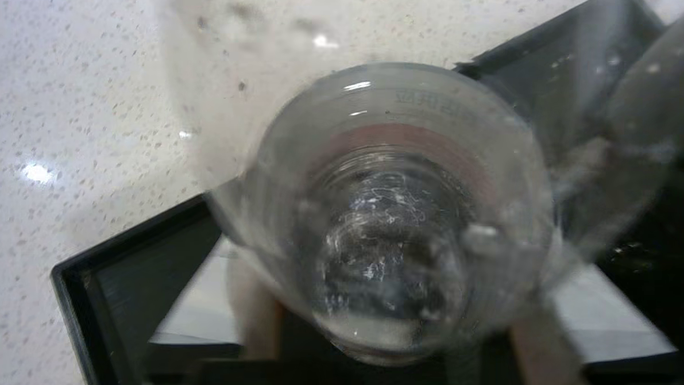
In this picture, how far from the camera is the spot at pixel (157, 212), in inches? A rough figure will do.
8 in.
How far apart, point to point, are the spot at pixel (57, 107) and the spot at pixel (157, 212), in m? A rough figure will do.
0.10 m.
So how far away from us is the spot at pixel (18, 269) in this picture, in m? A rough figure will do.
0.20 m.
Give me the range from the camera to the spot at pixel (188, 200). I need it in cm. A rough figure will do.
20 cm.
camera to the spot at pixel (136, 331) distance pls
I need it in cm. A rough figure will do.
19 cm.
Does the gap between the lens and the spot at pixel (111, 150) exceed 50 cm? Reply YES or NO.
NO.
